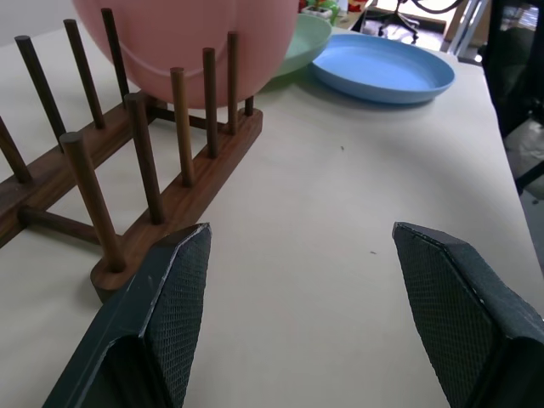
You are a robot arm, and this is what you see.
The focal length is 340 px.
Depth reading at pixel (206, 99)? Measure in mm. 238
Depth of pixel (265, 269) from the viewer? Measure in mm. 212
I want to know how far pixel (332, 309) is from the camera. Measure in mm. 193
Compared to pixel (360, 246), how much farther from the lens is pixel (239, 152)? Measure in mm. 57
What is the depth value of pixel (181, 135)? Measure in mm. 211
